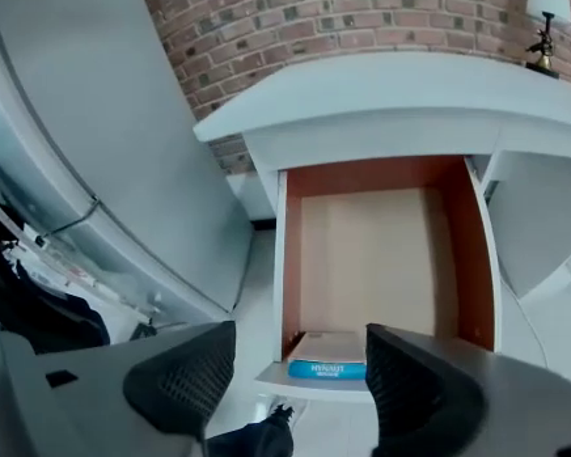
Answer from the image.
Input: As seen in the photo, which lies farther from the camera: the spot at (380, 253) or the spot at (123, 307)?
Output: the spot at (123, 307)
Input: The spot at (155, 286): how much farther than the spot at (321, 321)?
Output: 191 mm
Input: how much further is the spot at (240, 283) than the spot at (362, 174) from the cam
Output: 566 mm
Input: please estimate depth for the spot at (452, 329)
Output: 253 mm
